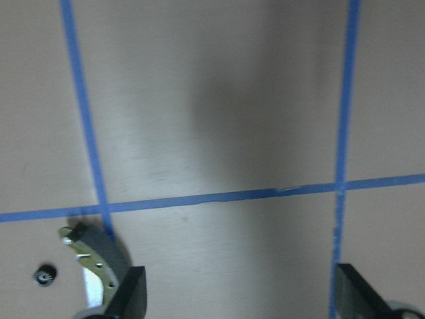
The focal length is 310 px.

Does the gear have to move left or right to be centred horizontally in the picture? Right.
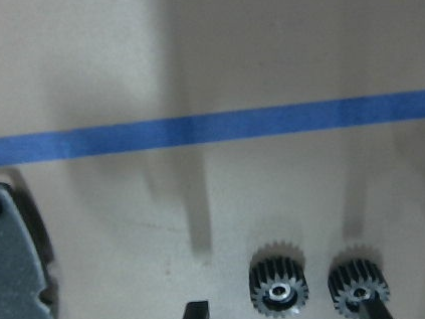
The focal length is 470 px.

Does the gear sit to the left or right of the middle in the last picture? Right.
